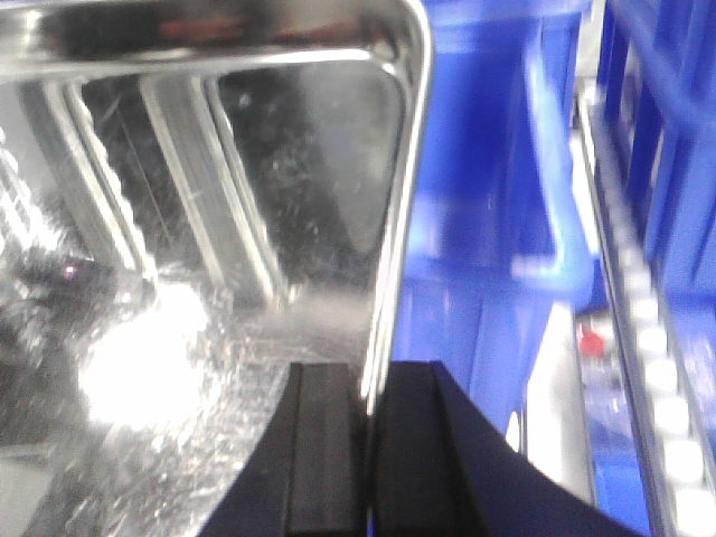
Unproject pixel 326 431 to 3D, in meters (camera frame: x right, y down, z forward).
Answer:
(-0.005, 0.030, 0.091)

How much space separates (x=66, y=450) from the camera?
227mm

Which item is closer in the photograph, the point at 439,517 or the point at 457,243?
the point at 439,517

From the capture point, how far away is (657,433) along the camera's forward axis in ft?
1.221

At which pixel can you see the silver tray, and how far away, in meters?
[281,168], 0.235 meters

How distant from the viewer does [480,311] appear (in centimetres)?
29.4

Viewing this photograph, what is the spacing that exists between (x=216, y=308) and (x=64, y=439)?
8.0 centimetres

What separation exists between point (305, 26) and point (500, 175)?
1.433 ft

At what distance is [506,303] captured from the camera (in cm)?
28.4

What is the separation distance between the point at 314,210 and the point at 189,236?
0.072 m

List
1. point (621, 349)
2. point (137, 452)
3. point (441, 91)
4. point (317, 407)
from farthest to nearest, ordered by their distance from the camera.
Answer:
1. point (441, 91)
2. point (621, 349)
3. point (137, 452)
4. point (317, 407)

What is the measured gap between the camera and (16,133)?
277 millimetres

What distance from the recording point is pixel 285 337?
0.680 feet

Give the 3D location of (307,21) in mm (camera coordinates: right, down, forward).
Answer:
(-19, -86, 210)

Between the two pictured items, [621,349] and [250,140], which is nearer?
[250,140]

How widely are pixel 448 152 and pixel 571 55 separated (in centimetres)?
15.7

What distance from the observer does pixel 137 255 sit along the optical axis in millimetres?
261

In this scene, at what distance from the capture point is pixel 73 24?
0.758 feet
